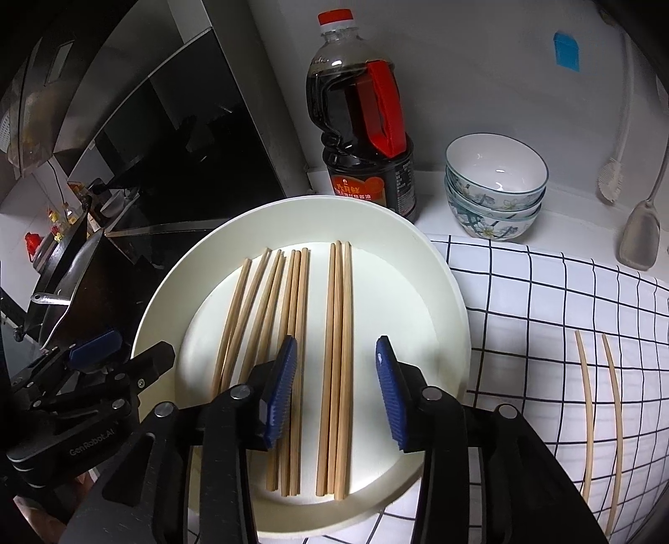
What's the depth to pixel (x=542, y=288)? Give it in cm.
20.0

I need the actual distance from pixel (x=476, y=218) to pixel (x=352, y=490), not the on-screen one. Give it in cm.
26.2

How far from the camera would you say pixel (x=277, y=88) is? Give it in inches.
10.5

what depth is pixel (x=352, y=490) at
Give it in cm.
13.9

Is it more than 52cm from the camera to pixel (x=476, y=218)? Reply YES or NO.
NO

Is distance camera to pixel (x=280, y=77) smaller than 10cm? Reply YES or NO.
NO

